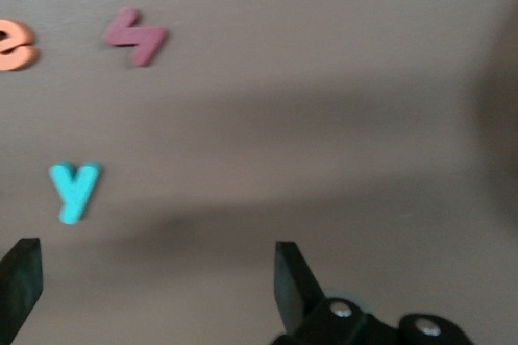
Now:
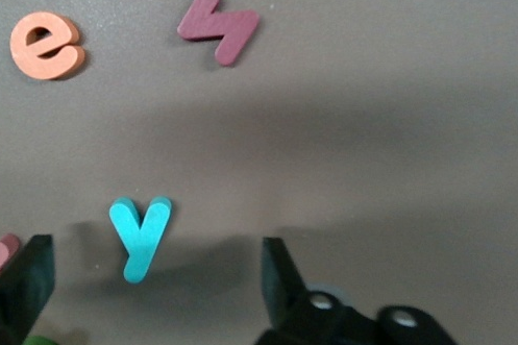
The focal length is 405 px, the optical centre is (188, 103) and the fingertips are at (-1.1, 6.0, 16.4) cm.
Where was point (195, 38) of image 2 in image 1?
[117, 44]
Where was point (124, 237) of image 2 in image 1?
[61, 189]
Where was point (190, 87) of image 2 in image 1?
[114, 80]
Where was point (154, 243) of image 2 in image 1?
[85, 195]
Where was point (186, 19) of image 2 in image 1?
[110, 30]
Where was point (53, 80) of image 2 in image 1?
[11, 71]
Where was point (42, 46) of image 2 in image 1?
[2, 45]
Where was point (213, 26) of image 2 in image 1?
[129, 37]
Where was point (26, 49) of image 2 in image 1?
out of view
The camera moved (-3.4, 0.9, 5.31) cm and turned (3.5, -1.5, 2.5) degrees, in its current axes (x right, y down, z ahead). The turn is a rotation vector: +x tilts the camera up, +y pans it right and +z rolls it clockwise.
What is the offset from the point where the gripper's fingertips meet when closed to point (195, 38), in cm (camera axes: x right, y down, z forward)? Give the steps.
Same point in image 1: (117, 44)
Lens distortion: small
With the camera's turn undone = (117, 44) rotated by (-3.5, 1.5, -2.5) degrees = (126, 72)
Disparity in x = 126 − 195 = -69 px
Pixels from centre = 126 − 188 = -62 px
Depth = (focal length × move right − pixels from centre × move ahead) / disparity = (405 × (-3.4) − (-62) × 5.31) / (-69) = (-1377 − (-329.22)) / (-69) = -1047.78 / (-69) = 15.2 cm
Right of the camera = (x − centre x) × depth / focal length = (195 − 188) × 15.2 / 405 = 0.3 cm
Down from the camera = (y − centre y) × depth / focal length = (38 − 103) × 15.2 / 405 = -2.4 cm
From the fingertips = (right, down, depth) − fingertips = (0.3, -2.4, 15.2) − (-1.1, 6.0, 16.4) = (1.4, -8.4, -1.2) cm
Between the fingers? no
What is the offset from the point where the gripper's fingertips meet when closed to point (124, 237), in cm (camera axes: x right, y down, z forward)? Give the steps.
Same point in image 1: (61, 189)
Lens distortion: small
With the camera's turn undone = (61, 189) rotated by (-3.5, 1.5, -2.5) degrees = (75, 220)
Disparity in x = 75 − 124 = -49 px
Pixels from centre = 75 − 188 = -113 px
Depth = (focal length × move right − pixels from centre × move ahead) / disparity = (405 × (-3.4) − (-113) × 5.31) / (-49) = (-1377 − (-600.03)) / (-49) = -776.97 / (-49) = 15.9 cm
Right of the camera = (x − centre x) × depth / focal length = (124 − 188) × 15.9 / 405 = -2.5 cm
Down from the camera = (y − centre y) × depth / focal length = (237 − 103) × 15.9 / 405 = 5.3 cm
From the fingertips = (right, down, depth) − fingertips = (-2.5, 5.3, 15.9) − (-1.1, 6.0, 16.4) = (-1.4, -0.7, -0.5) cm
Between the fingers? yes
